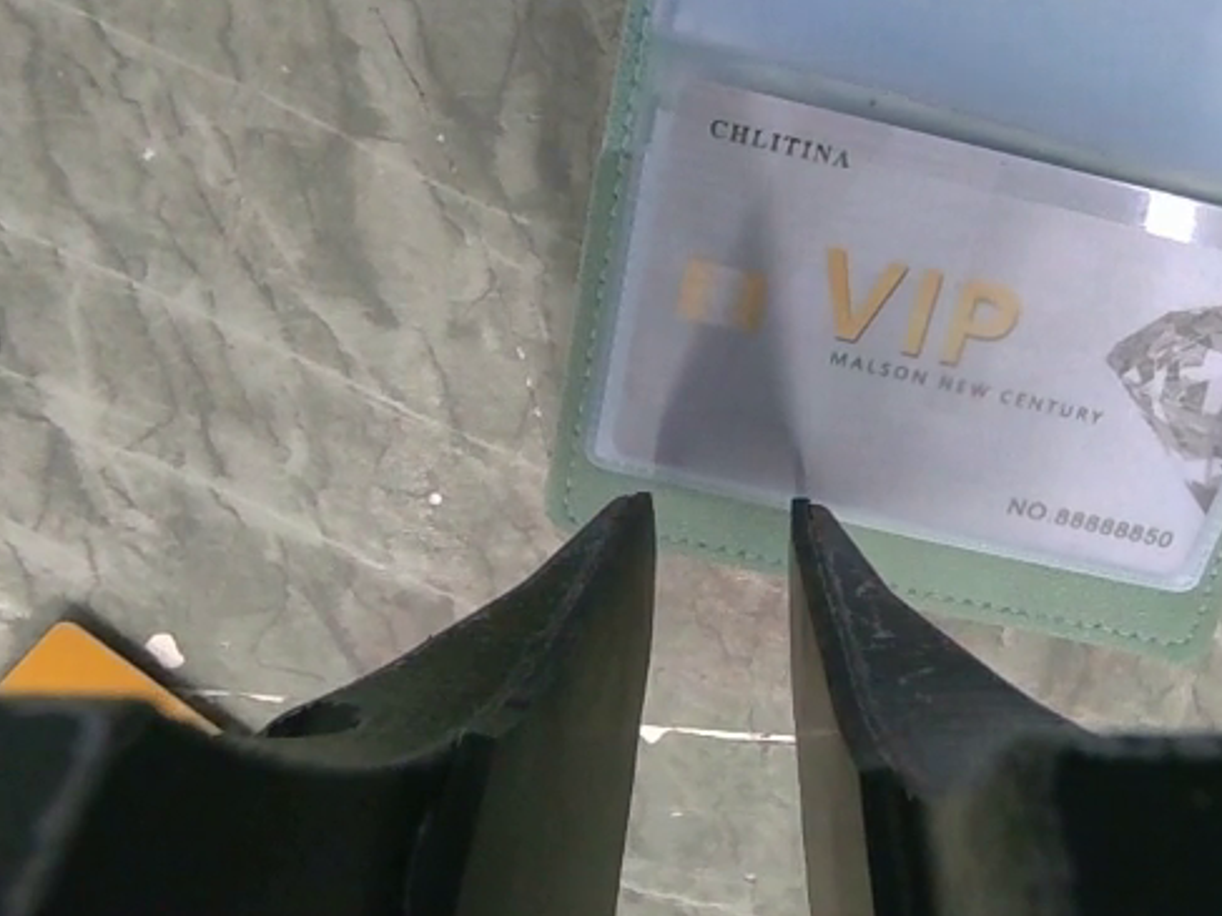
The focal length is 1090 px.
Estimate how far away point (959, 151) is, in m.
0.14
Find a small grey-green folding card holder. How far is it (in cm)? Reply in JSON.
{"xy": [1082, 48], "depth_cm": 12.6}
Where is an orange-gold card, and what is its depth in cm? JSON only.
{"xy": [69, 666], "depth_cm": 18.5}
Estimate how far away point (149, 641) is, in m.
0.18
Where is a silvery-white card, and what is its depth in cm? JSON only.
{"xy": [957, 337], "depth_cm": 14.6}
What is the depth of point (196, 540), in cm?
17.6
